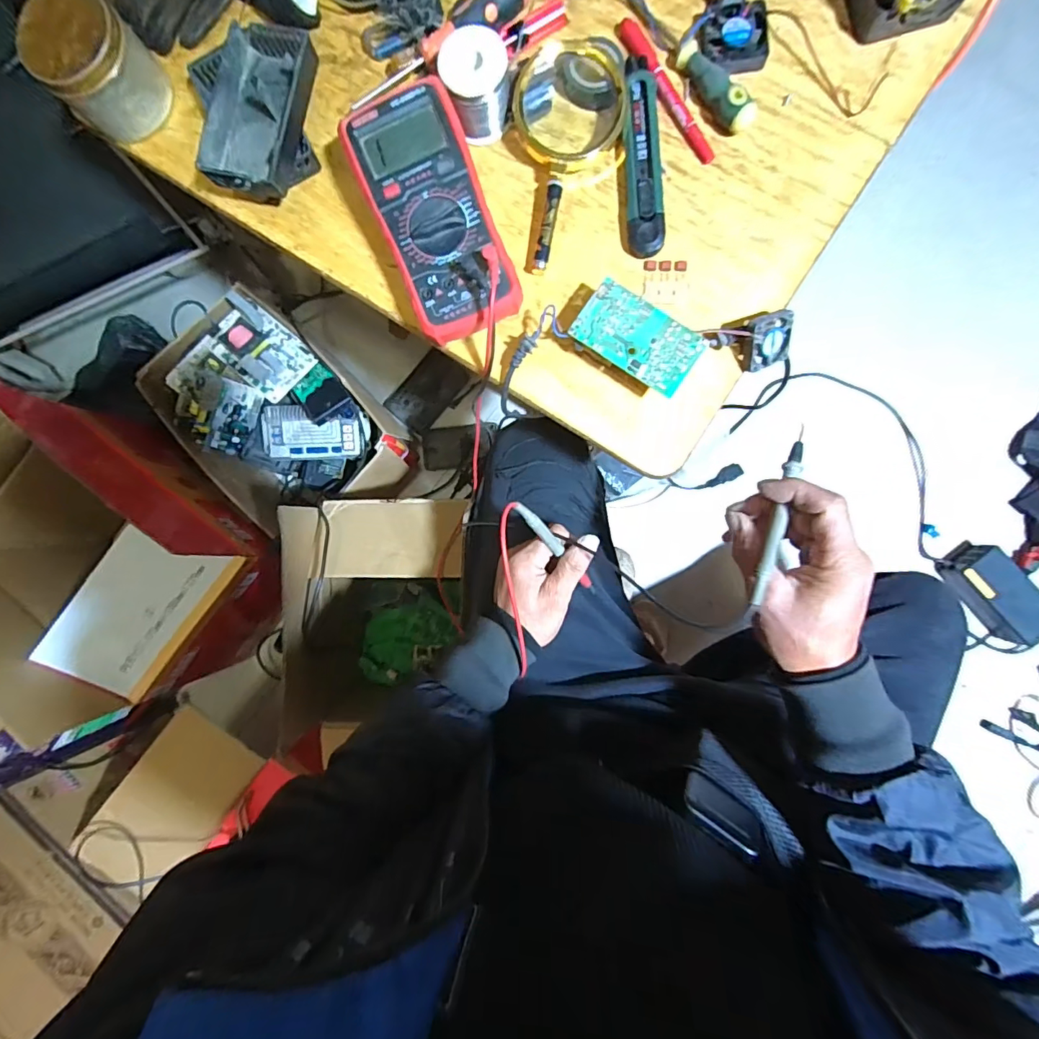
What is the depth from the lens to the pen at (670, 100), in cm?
40.5
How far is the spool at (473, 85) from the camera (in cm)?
39.8
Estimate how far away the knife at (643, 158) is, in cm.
40.2
